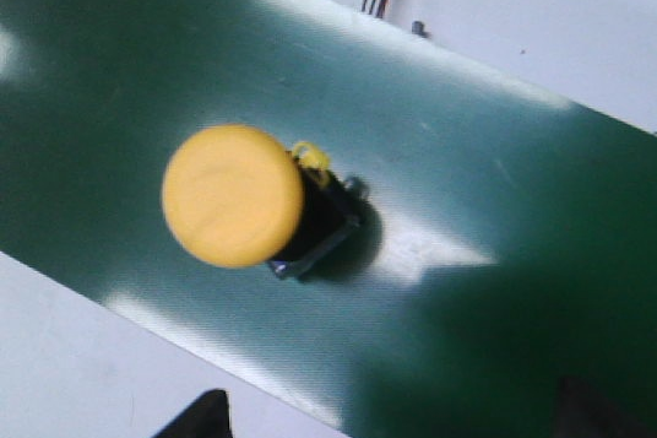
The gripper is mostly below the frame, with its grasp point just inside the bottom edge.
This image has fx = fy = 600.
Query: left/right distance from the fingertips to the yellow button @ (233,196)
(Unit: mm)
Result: 41 mm to the left
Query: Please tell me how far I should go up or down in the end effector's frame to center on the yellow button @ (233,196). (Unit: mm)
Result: 35 mm up
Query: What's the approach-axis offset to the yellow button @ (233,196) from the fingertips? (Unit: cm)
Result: 4.8 cm
